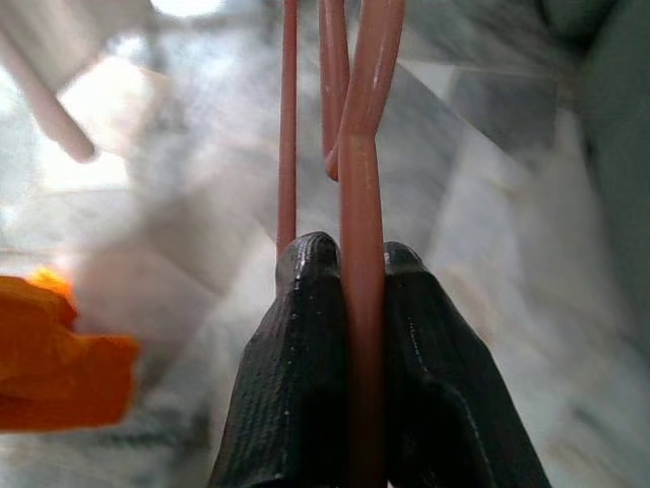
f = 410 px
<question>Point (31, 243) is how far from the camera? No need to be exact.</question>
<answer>~75 cm</answer>
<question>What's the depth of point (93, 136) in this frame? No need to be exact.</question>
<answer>~82 cm</answer>
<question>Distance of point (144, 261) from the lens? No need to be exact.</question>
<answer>~76 cm</answer>
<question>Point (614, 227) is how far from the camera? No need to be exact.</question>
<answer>~74 cm</answer>
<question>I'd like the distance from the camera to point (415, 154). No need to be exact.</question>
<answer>~82 cm</answer>
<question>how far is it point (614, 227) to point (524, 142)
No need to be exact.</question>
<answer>~23 cm</answer>
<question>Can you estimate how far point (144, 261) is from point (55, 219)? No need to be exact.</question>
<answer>~19 cm</answer>
